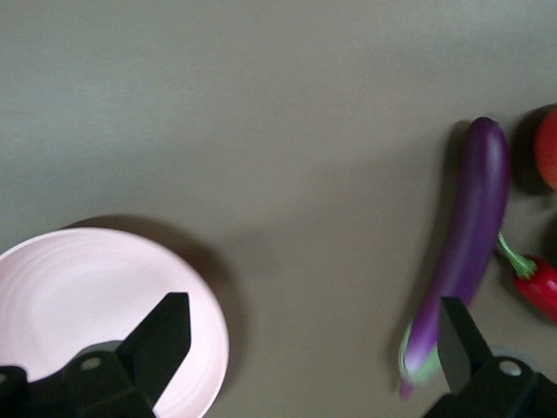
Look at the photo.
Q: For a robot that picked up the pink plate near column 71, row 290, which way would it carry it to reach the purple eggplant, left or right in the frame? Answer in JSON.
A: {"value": "right"}
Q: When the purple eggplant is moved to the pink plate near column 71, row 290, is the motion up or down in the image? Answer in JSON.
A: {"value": "down"}
